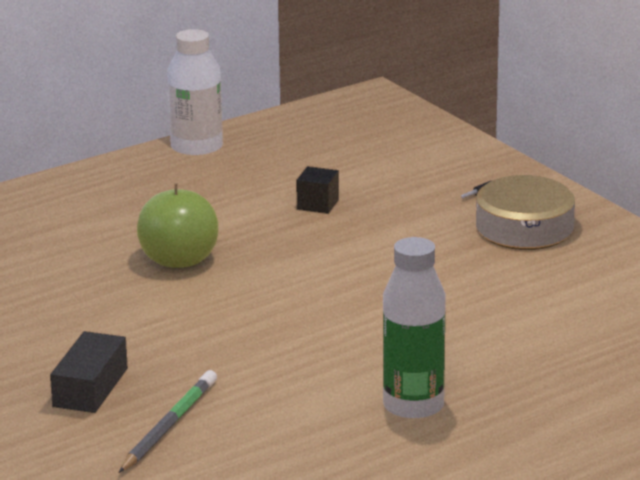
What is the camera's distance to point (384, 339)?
5.615 ft

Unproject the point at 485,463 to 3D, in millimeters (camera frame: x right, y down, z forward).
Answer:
(120, 162, 1665)

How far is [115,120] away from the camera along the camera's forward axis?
2.409 m

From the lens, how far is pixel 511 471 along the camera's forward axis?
5.431 feet

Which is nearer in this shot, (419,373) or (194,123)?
(419,373)

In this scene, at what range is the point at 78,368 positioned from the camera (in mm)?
1738

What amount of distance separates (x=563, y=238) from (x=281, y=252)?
24.3 cm

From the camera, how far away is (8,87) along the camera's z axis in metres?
2.320

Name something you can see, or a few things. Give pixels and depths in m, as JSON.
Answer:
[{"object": "block", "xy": [89, 372], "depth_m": 1.733}, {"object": "bottle", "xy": [414, 332], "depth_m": 1.690}]

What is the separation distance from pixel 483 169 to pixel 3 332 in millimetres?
504

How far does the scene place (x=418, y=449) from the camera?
5.523 ft

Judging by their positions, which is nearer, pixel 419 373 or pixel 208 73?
pixel 419 373

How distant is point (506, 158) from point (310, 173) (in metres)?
0.206

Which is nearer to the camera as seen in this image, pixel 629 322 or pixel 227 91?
pixel 629 322

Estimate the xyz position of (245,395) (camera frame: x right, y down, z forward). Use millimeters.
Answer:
(-57, 119, 1756)

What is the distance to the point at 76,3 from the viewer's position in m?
2.328

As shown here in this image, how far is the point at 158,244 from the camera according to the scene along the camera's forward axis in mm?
1913

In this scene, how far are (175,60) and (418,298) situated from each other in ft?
1.746
